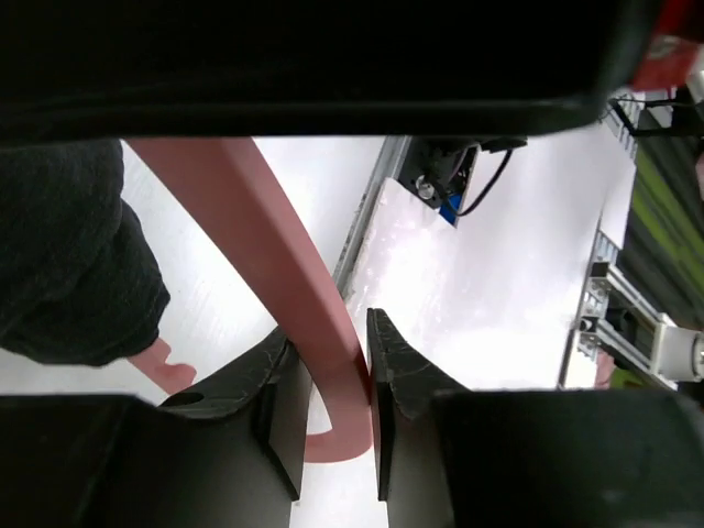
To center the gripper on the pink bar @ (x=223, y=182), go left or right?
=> I'm going with left.
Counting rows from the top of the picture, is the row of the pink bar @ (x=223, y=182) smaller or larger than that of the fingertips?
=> The row number is smaller for the pink bar @ (x=223, y=182).
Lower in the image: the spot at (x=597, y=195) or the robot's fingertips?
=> In the image, the robot's fingertips appear lower than the spot at (x=597, y=195).
